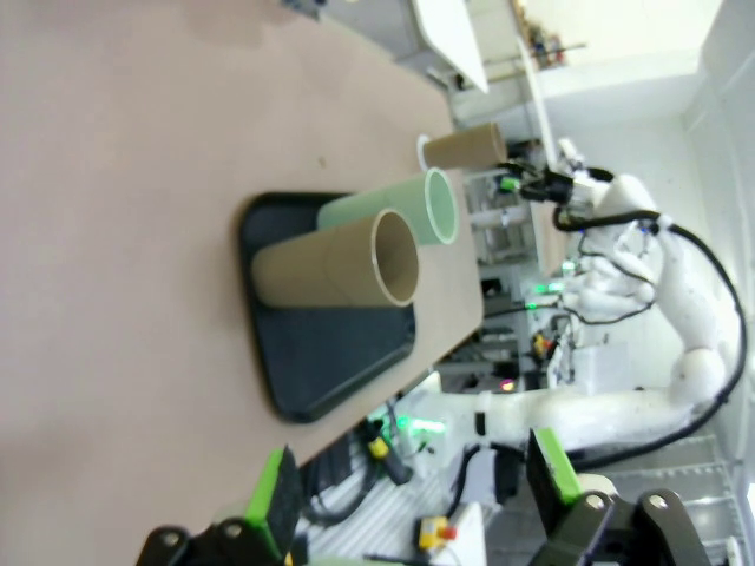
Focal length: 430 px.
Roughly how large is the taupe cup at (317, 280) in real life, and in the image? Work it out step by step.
True size: about 16.7 cm
Edges: (260, 299), (417, 250)
Size in pixels = sqrt((417 - 260)^2 + (299 - 250)^2) = 164 px
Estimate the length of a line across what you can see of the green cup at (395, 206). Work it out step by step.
True size: about 16.6 cm
Edges: (323, 206), (457, 206)
Size in pixels = 457 - 323 = 134 px
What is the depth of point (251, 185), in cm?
44.6
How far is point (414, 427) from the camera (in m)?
0.947
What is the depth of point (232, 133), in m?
0.424
